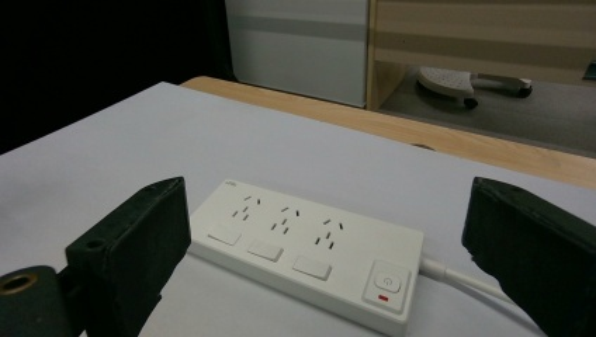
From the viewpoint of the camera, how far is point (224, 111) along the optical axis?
52.9 cm

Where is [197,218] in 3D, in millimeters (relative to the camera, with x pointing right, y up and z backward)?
(-98, -49, -299)

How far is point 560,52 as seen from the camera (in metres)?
1.139

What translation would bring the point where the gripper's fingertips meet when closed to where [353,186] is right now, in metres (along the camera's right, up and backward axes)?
(0.056, -0.014, -0.240)

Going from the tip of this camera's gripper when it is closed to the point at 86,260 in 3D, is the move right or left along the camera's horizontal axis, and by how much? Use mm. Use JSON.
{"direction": "left", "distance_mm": 49}

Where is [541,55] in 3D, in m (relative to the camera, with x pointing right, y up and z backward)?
(0.944, 0.436, -1.171)

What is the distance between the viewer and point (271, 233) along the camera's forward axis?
10.82 inches

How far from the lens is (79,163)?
441mm

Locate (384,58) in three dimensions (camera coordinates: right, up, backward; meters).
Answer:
(0.422, 0.535, -1.480)

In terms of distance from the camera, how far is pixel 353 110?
0.535 metres

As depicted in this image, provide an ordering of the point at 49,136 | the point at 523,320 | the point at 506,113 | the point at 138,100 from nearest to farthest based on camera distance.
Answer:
the point at 523,320 < the point at 49,136 < the point at 138,100 < the point at 506,113

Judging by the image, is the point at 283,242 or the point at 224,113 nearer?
the point at 283,242

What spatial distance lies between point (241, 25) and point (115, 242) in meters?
1.910

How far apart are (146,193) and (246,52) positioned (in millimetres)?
1910

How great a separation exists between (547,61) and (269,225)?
4.628 ft

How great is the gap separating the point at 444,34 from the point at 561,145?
2.397ft

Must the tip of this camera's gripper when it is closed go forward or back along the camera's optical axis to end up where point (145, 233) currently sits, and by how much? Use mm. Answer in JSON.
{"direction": "back", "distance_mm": 42}

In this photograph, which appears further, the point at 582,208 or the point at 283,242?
the point at 582,208

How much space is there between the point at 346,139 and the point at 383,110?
1422 mm

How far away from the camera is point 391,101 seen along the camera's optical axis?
1.827 metres

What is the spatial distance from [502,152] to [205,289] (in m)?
0.398

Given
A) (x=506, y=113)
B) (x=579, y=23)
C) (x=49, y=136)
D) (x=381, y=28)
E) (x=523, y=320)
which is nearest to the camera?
(x=523, y=320)

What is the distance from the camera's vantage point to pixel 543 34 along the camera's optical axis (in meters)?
1.137

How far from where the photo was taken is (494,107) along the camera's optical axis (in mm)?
1674

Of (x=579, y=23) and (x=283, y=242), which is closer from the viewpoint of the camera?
(x=283, y=242)

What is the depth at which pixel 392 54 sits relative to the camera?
1.450 meters

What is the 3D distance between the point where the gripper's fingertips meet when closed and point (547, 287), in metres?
0.068
